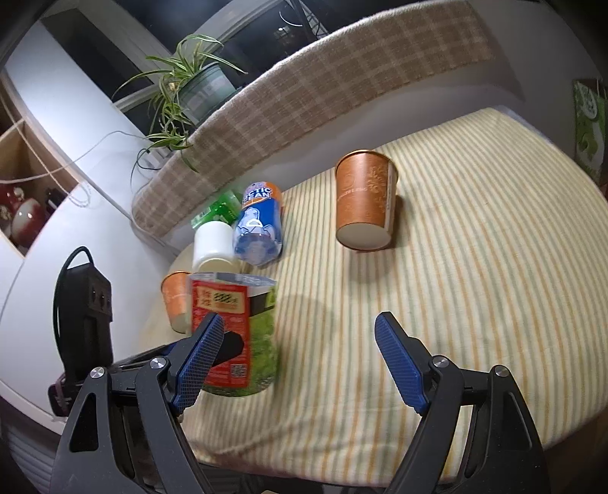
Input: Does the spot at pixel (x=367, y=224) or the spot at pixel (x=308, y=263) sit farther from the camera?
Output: spot at pixel (x=308, y=263)
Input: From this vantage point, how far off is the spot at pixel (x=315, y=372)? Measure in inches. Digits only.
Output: 7.1
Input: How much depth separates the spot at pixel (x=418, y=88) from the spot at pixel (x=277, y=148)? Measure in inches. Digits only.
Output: 4.7
